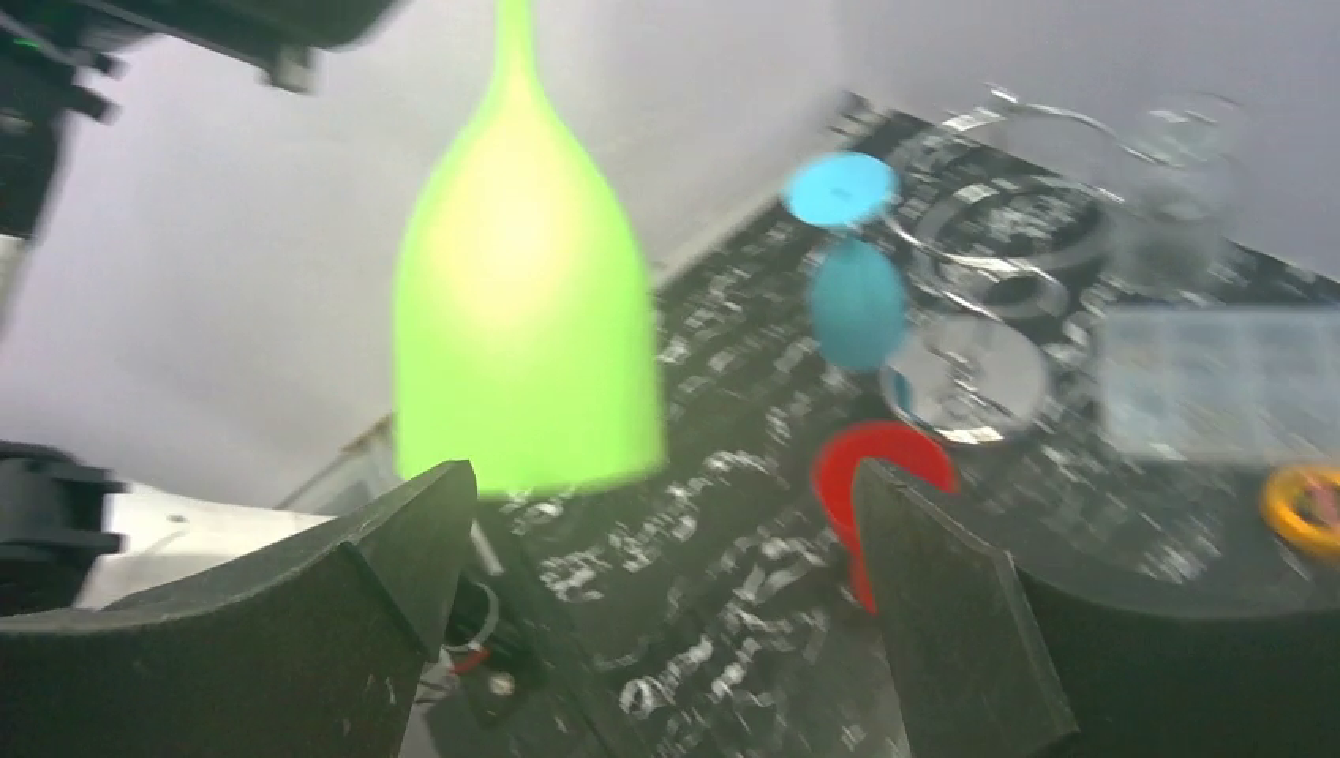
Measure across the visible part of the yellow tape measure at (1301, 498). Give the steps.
Physical size ≈ 6.1 cm
Edges: (1301, 466), (1301, 550)
Size in pixels = 550 - 466 = 84 px
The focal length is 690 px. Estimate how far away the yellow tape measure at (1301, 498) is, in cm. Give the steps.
Depth = focal length * physical size / size in pixels = 690 * 6.1 / 84 = 50.1 cm
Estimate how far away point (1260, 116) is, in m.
0.56
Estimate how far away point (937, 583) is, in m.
0.10
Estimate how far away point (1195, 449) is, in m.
0.52
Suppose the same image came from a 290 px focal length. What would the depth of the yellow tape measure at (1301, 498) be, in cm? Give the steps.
Depth = focal length * physical size / size in pixels = 290 * 6.1 / 84 = 21.1 cm
